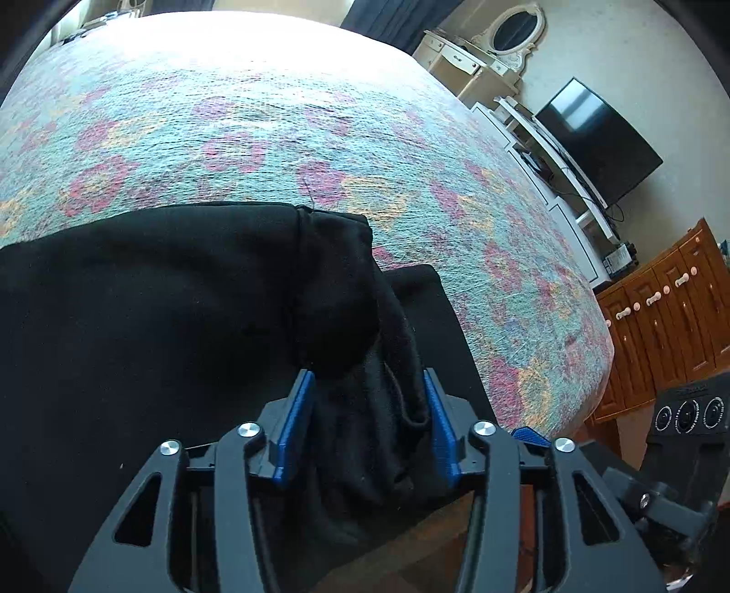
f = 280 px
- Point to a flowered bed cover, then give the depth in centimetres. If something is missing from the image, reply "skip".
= x=274, y=137, 26cm
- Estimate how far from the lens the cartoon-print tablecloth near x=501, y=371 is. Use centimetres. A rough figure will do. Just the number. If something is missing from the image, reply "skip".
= skip
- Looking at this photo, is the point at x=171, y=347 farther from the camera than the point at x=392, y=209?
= No
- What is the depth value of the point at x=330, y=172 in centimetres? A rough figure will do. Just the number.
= 27
